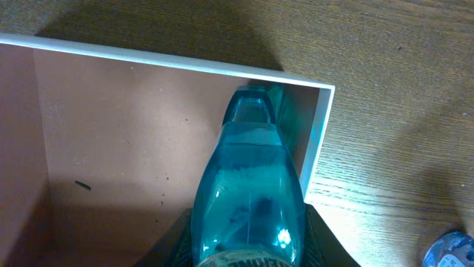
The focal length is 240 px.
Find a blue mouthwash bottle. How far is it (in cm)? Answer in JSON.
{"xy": [247, 219], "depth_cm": 6.8}
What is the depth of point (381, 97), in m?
0.20
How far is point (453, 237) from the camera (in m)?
0.24
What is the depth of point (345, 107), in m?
0.20
